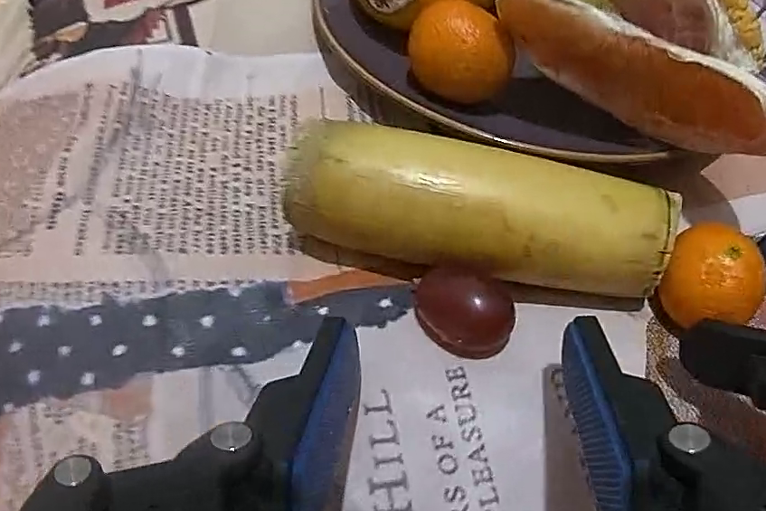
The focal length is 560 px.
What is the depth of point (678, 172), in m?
0.193
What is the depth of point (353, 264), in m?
0.155
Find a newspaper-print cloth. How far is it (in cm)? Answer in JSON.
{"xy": [52, 246], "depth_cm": 13.0}
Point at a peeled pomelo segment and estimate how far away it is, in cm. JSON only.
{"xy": [700, 103], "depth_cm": 15.5}
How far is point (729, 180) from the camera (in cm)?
19.3
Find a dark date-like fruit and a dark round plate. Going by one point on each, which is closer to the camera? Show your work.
Dark date-like fruit: pixel (464, 311), depth: about 13.7 cm
Dark round plate: pixel (534, 115), depth: about 19.9 cm
Depths: 13.7 < 19.9
Closer to the camera: dark date-like fruit
